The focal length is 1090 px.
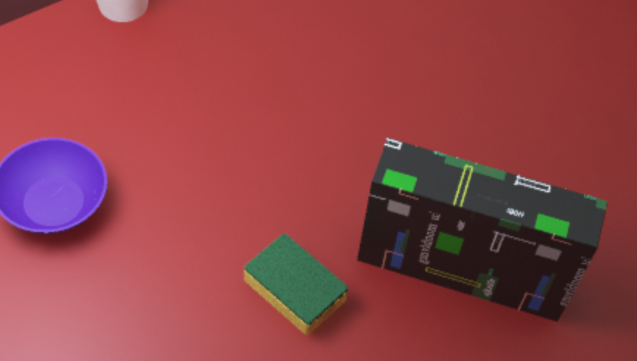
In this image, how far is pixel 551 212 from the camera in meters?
1.095

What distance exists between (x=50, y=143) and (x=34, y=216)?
8.8 centimetres

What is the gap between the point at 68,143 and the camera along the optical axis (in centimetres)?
125.4

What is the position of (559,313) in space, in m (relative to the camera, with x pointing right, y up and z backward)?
(0.262, -0.144, -1.188)

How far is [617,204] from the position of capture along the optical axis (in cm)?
130.0

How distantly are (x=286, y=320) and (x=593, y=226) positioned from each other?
338mm

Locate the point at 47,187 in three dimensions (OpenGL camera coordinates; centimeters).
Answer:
(-31.4, -0.8, -125.7)

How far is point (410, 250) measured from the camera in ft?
3.874

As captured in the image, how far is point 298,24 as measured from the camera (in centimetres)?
143.2

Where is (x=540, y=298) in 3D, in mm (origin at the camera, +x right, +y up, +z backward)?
(239, -127, -1177)

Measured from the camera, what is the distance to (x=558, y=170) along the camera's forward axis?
1323 millimetres

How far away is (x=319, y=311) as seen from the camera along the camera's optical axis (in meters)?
1.157

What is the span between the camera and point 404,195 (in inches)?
43.53

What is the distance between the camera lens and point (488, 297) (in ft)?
3.960
